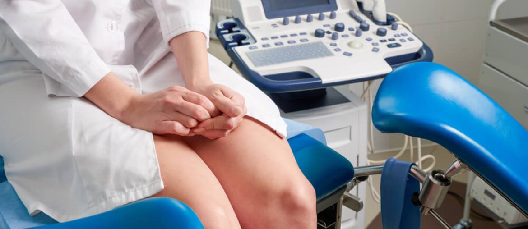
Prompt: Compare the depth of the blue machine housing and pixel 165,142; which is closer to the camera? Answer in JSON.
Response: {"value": "pixel 165,142"}

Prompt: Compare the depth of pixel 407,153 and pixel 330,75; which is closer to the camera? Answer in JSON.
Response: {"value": "pixel 330,75"}

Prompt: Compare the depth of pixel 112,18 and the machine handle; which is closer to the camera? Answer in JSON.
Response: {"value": "pixel 112,18"}

